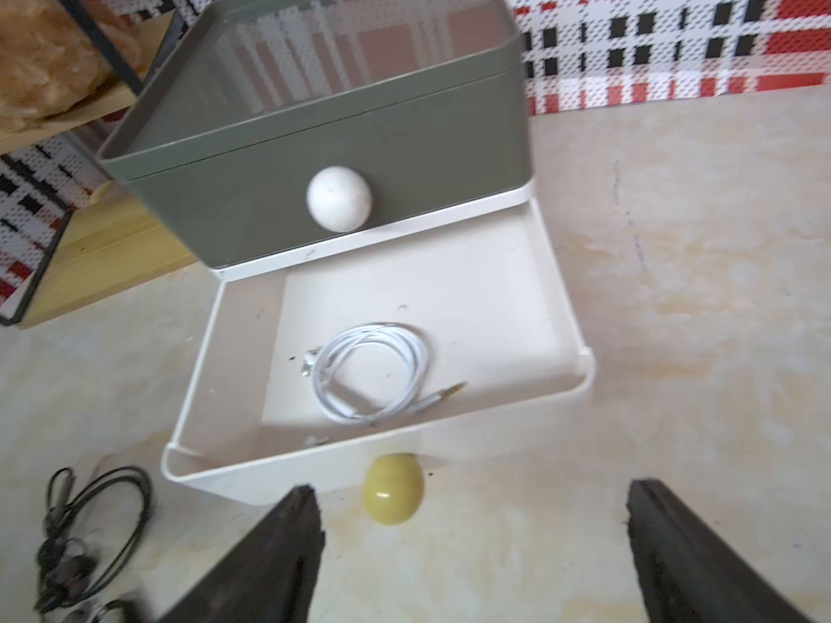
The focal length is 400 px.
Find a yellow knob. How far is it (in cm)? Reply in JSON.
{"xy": [393, 482], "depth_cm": 18.0}
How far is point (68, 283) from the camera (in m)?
0.491
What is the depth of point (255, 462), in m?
0.179
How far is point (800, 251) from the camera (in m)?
0.332
